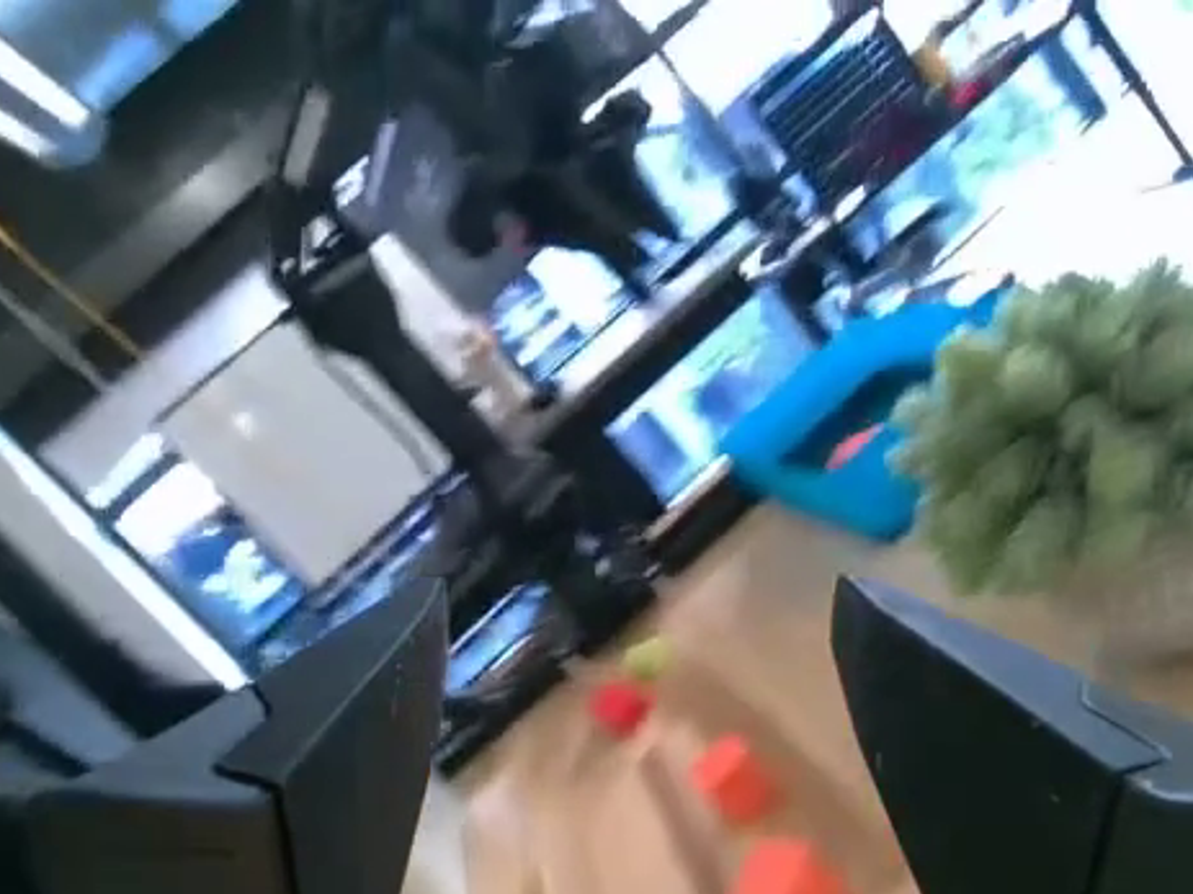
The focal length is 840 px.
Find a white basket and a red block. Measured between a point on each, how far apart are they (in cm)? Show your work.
White basket: pixel (1191, 596), depth: about 29.0 cm
Red block: pixel (792, 887), depth: about 32.9 cm
Difference in the image plane: about 17.7 cm
Depth difference = 32.9 - 29.0 = 3.9 cm
Straight-line distance = sqrt(difference in the image plane^2 + depth difference^2) = sqrt(17.7^2 + 3.9^2) = 18.1 cm
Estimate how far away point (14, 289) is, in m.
3.148
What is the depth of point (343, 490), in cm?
335.3
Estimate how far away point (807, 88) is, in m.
2.459
